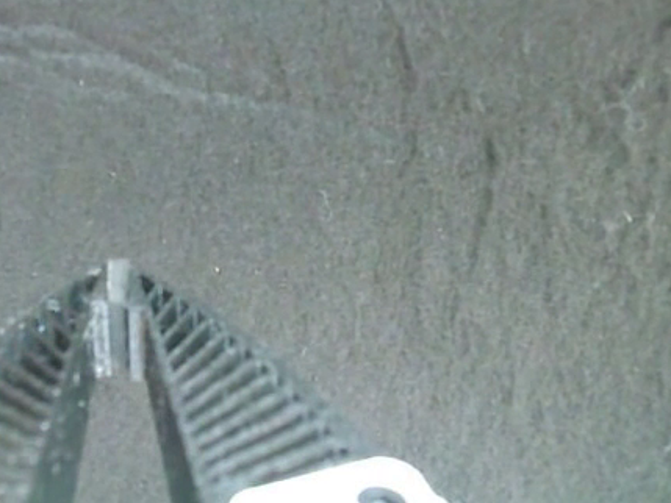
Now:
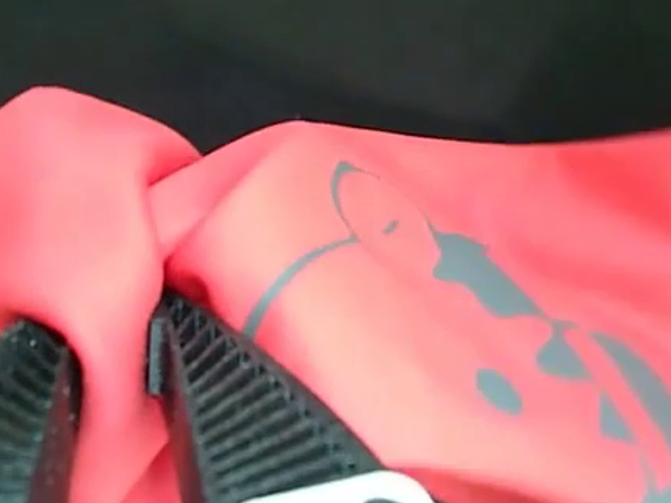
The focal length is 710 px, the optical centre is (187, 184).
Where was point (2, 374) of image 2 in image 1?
on the gripper
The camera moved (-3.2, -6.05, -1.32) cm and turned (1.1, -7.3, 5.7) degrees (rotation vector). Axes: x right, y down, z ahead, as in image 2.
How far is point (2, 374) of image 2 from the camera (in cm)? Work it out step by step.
Match in image 1: it moves with the camera, so can't triangulate
Depth ≈ 10.0 cm
